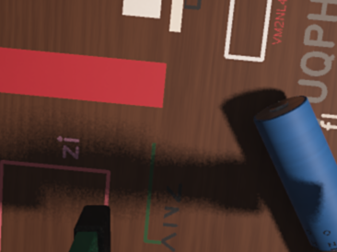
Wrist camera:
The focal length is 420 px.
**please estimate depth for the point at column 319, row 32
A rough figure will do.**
Approx. 0.16 metres.

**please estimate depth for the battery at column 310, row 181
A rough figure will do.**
Approx. 0.15 metres.

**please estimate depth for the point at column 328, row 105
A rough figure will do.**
Approx. 0.17 metres.

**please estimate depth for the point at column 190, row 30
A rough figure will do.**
Approx. 0.16 metres.

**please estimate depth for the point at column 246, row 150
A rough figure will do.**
Approx. 0.17 metres.

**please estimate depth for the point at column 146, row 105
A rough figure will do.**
Approx. 0.17 metres.

